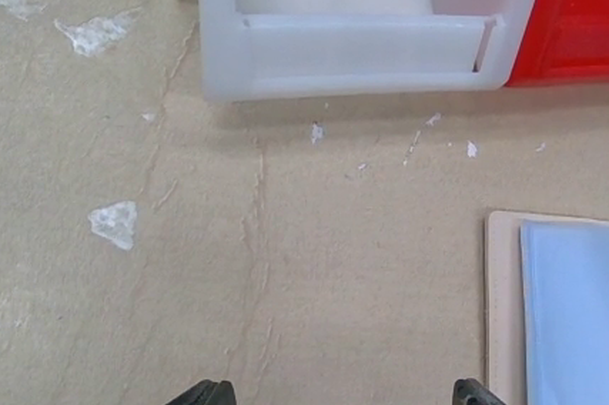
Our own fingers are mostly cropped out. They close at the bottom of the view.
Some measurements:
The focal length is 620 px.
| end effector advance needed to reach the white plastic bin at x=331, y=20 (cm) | 12.4 |
